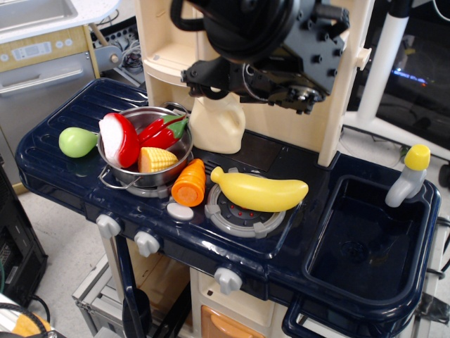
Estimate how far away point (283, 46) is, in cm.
21.3
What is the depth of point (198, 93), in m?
0.371
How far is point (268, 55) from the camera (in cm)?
23.5
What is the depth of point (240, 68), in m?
0.339
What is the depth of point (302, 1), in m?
0.209
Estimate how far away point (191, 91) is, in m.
0.380
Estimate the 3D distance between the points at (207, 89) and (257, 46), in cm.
18.3
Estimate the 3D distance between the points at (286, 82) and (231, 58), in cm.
6.5
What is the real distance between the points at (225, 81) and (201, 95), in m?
0.030
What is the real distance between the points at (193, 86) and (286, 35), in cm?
18.2
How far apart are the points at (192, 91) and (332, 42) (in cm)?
16.0
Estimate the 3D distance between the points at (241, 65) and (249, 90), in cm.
3.0
